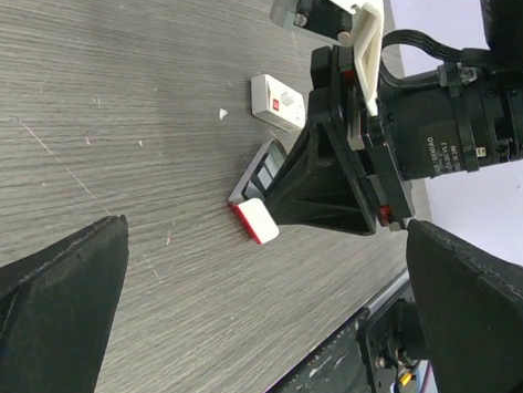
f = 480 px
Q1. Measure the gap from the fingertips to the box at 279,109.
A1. 0.23 m

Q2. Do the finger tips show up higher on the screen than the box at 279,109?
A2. no

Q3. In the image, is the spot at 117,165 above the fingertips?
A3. yes

